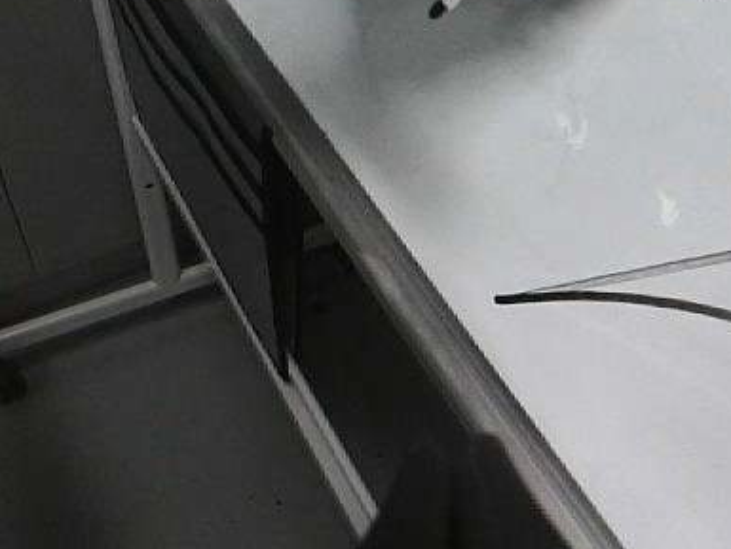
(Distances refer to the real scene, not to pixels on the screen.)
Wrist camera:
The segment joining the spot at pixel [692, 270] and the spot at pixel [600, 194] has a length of 4.5 centimetres.
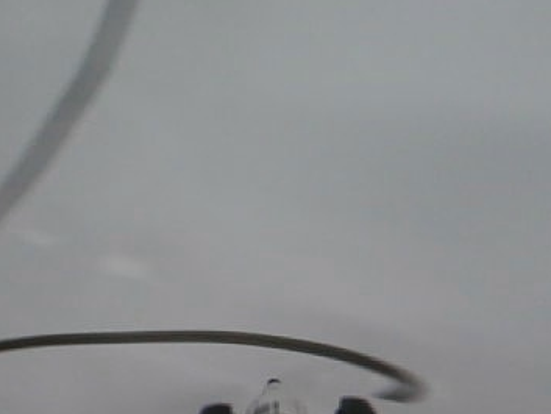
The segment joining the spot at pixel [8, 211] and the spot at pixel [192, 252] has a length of 6.1 centimetres.
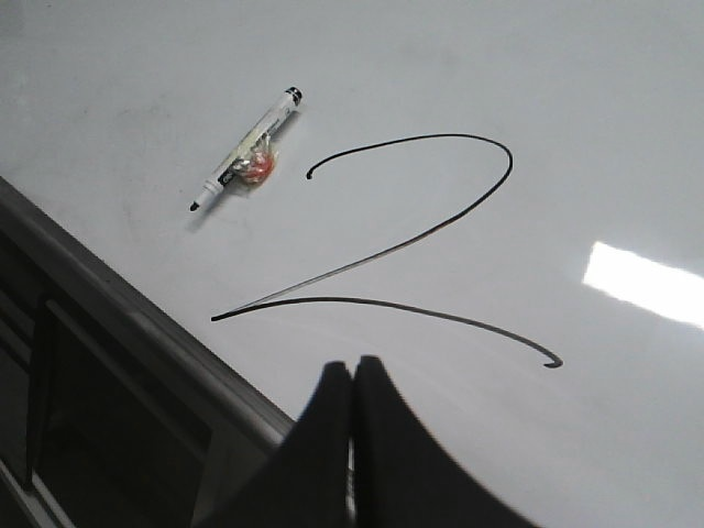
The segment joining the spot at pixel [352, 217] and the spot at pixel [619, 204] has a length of 18.2 centimetres.
